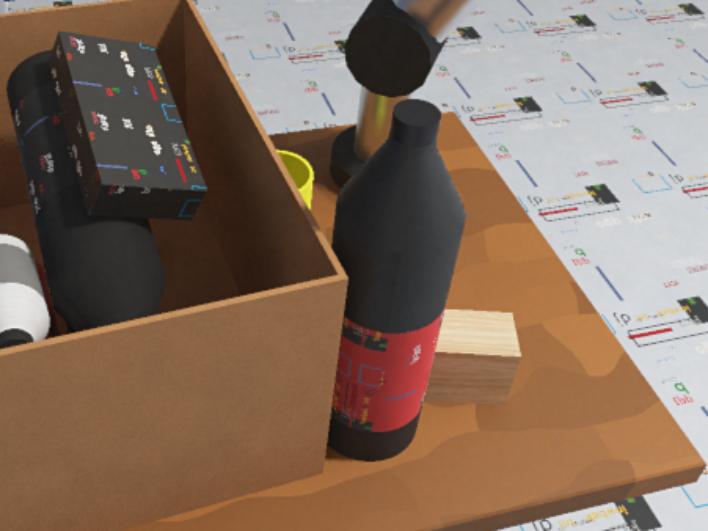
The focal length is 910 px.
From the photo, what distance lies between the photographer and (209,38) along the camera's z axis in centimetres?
78.4

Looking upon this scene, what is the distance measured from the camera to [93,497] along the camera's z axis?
64.1 cm

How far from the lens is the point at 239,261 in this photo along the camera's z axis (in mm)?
843

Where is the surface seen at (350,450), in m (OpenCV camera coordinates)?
(-0.004, 0.148, 0.745)

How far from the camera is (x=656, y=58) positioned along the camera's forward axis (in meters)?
2.534

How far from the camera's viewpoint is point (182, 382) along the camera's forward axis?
594mm

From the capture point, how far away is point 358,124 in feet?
3.167

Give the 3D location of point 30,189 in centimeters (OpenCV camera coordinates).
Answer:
(-26.2, -6.1, 72.0)

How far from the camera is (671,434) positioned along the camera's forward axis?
2.642ft

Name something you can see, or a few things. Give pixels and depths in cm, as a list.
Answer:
- bottle [393,285]: 61.2 cm

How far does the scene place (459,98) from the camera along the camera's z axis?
2.308 metres
